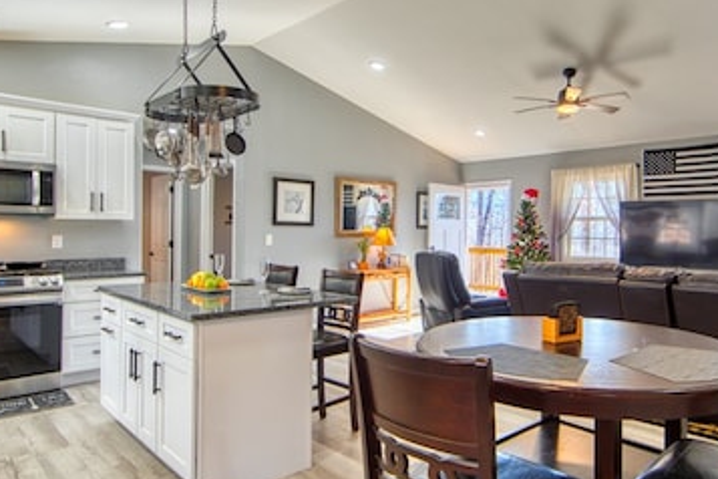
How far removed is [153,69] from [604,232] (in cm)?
555

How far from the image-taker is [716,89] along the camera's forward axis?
4.96 meters

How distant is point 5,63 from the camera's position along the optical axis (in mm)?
4861

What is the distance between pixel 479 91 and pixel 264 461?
4.66 meters

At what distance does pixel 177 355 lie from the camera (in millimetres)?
2818

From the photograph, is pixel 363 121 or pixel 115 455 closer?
pixel 115 455

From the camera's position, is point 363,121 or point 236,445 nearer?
point 236,445

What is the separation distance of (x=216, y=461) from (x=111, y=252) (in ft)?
10.6

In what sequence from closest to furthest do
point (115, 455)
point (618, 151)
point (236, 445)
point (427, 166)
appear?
point (236, 445) → point (115, 455) → point (618, 151) → point (427, 166)

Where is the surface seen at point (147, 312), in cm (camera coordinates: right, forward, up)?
(-109, 312, -38)

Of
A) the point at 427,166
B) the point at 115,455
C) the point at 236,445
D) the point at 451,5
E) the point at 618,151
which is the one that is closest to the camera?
the point at 236,445

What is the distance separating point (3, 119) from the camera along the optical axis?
460 centimetres

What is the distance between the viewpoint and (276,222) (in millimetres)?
6656

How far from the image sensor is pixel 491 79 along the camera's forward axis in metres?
5.80

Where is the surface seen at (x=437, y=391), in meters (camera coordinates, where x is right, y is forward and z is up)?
(0.18, 1.23, -0.33)

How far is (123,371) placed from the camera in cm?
349

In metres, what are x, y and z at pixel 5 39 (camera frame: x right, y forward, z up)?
(-2.81, 4.83, 1.62)

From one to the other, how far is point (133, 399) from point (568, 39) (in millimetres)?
4310

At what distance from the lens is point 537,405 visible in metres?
1.38

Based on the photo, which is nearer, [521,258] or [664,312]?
[664,312]

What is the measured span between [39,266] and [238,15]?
2.65 m

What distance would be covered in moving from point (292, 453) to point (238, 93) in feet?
6.25

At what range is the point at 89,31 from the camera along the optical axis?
483 centimetres
